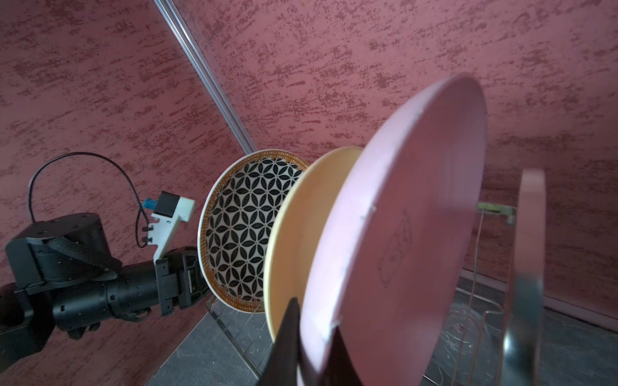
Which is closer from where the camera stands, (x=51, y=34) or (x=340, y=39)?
(x=340, y=39)

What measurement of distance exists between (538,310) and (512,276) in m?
0.015

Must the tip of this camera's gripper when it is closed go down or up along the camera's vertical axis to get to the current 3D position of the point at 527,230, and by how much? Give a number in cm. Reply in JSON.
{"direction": "up", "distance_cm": 2.8}

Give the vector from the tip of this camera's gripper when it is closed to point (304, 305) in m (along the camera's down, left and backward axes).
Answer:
(-0.015, -0.001, 0.025)

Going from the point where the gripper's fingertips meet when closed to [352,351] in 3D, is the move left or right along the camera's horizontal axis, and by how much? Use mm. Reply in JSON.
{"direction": "right", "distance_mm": 24}

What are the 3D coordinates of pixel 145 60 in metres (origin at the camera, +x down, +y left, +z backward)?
(-0.329, 0.440, -0.599)

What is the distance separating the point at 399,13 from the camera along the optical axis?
28.8cm

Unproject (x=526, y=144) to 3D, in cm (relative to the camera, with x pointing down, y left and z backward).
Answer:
(-5.4, -29.7, -29.2)

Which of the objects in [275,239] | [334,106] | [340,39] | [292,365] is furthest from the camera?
[334,106]

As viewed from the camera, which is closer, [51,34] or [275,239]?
[275,239]

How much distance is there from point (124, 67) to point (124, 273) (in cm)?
55.1

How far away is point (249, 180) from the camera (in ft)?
0.968

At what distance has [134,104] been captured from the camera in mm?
593

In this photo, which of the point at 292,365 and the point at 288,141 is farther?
the point at 288,141

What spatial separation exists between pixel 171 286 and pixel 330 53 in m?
0.415

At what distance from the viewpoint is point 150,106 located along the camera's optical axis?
61.8 cm

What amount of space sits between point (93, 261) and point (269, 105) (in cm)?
48.0

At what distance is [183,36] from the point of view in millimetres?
630

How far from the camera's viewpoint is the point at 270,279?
0.497 feet

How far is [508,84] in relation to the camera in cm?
26.5

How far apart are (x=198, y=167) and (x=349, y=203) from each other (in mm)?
755

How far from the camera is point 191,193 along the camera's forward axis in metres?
0.719

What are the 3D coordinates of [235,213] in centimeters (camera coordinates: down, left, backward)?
(3.2, 9.1, -28.6)

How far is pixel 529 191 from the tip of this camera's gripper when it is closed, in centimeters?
15.6

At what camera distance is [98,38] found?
1.744ft

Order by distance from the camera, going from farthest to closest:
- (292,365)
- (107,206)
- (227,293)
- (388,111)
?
1. (107,206)
2. (388,111)
3. (227,293)
4. (292,365)

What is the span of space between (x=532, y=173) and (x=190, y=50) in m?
0.798
